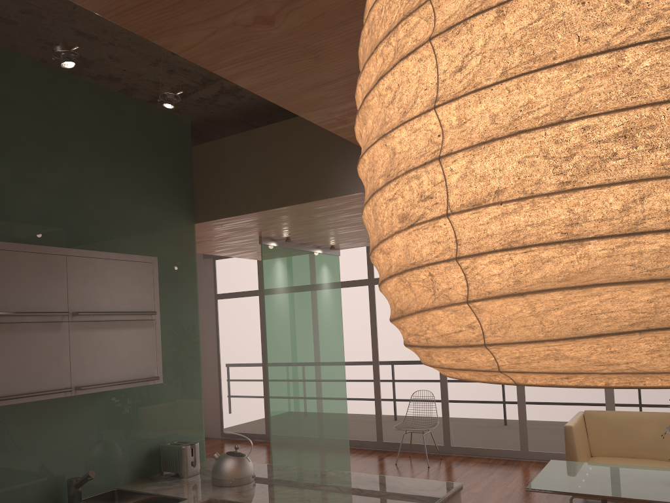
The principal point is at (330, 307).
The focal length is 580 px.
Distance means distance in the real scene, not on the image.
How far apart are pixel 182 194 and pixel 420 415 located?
508cm

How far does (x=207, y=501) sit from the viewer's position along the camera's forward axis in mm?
3189

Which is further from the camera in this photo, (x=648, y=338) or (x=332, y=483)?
(x=332, y=483)

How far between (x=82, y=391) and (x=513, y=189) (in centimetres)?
302

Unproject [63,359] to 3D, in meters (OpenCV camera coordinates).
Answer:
(-1.33, 0.26, 2.87)

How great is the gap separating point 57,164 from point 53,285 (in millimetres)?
888

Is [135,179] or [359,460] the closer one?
[135,179]

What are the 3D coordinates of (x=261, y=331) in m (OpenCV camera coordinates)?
(-1.14, 0.39, 9.50)

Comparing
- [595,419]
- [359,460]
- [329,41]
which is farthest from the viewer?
[359,460]

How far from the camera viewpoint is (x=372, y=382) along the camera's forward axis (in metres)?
8.43

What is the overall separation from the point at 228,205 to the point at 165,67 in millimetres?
991

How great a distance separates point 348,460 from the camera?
5986 mm

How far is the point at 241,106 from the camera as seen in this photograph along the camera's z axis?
13.4 feet

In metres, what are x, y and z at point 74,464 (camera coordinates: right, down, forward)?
(-1.47, 0.89, 3.30)

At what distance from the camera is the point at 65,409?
3.28 metres

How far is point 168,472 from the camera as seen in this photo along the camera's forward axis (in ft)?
12.5

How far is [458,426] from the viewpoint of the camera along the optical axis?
305 inches

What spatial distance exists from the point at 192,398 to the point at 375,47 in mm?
3958

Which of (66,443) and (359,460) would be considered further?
(359,460)

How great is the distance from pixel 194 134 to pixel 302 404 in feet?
8.30

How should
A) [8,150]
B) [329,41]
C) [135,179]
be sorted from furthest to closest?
1. [135,179]
2. [8,150]
3. [329,41]

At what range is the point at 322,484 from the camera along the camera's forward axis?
3.34m

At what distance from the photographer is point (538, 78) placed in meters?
0.29
